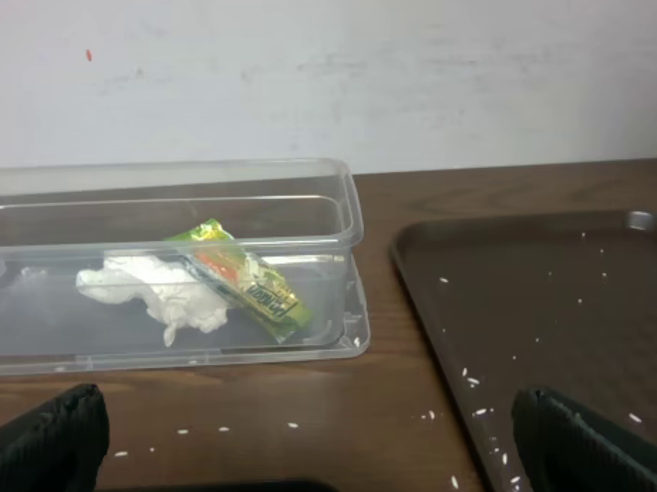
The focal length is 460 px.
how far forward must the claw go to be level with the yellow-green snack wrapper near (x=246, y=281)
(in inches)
7.3 in.
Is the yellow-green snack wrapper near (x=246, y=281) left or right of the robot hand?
Left.
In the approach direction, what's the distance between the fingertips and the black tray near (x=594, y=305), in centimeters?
24.2 cm.
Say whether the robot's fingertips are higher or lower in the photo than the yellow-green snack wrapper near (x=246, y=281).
Lower.
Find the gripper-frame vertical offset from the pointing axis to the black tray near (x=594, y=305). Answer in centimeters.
13.4 cm down.
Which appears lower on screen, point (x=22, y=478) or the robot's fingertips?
Point (x=22, y=478).
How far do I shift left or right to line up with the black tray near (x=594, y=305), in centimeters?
23.2 cm to the right.
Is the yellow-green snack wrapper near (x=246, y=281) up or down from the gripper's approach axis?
Down.
